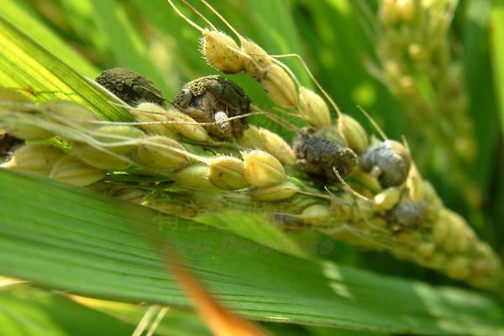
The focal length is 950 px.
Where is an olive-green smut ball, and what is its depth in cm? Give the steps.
Location: (129, 86)
Endpoints: (99, 75), (164, 100)
Size in pixels = sqrt((164 - 99)**2 + (100 - 75)**2) = 70 px
True size ~ 1.1 cm
Depth = focal length * true size / size in pixels = 950 * 1.1 / 70 = 14.9 cm
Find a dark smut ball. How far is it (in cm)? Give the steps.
Location: (323, 152)
Endpoints: (294, 139), (354, 165)
Size in pixels = sqrt((354 - 294)**2 + (165 - 139)**2) = 65 px
True size ~ 1.1 cm
Depth = focal length * true size / size in pixels = 950 * 1.1 / 65 = 16.1 cm
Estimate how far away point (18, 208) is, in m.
0.13
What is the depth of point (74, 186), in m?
0.14
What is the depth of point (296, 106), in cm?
16.0
